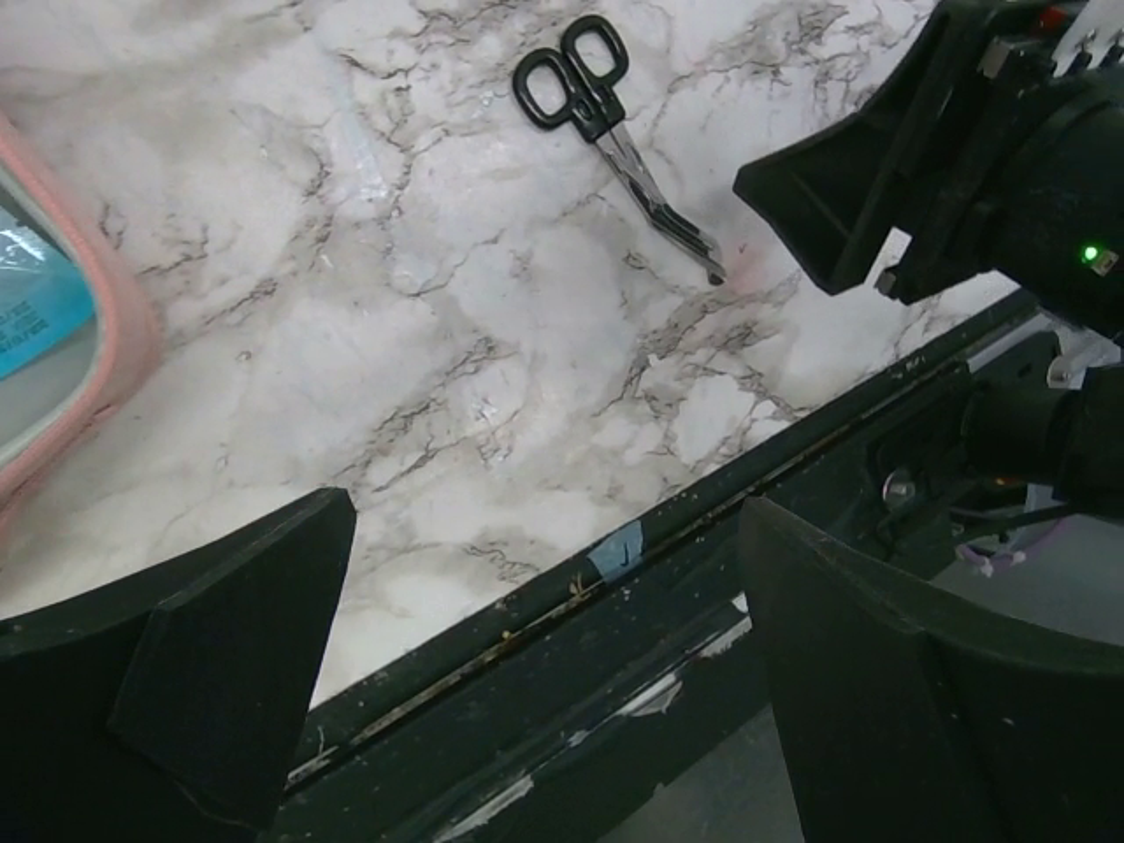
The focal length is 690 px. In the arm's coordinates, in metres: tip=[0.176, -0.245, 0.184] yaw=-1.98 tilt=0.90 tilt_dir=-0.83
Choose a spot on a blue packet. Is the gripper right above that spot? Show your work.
Blue packet: at (44, 294)
Going straight down, the gripper lands at: (377, 446)
Gap right in the picture: about -0.110 m
Gap up in the picture: about 0.058 m
Picture right, in the arm's axes = (cos(yaw), sin(yaw)) = (cos(-1.98), sin(-1.98)) = (-0.398, -0.917)
Picture up, in the arm's axes = (-sin(yaw), cos(yaw)) = (0.917, -0.398)
Move = gap right * picture right + gap up * picture up = -0.110 * (-0.398, -0.917) + 0.058 * (0.917, -0.398) = (0.097, 0.078) m
New position = tip + move = (0.176, -0.245) + (0.097, 0.078) = (0.273, -0.167) m
Distance to move = sqrt(0.097^2 + 0.078^2) = 0.124 m
Lined up (within 0.02 m)? 0.124 >= 0.02, so no
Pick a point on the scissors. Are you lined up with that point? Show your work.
Scissors: at (590, 106)
Going straight down, the gripper lands at: (377, 446)
Gap right in the picture: about 0.100 m
Gap up in the picture: about 0.157 m
Picture right, in the arm's axes = (cos(yaw), sin(yaw)) = (cos(-1.98), sin(-1.98)) = (-0.398, -0.917)
Picture up, in the arm's axes = (-sin(yaw), cos(yaw)) = (0.917, -0.398)
Move = gap right * picture right + gap up * picture up = 0.100 * (-0.398, -0.917) + 0.157 * (0.917, -0.398) = (0.104, -0.154) m
New position = tip + move = (0.176, -0.245) + (0.104, -0.154) = (0.280, -0.399) m
Distance to move = sqrt(0.104^2 + (-0.154)^2) = 0.186 m
Lined up (within 0.02 m)? 0.186 >= 0.02, so no
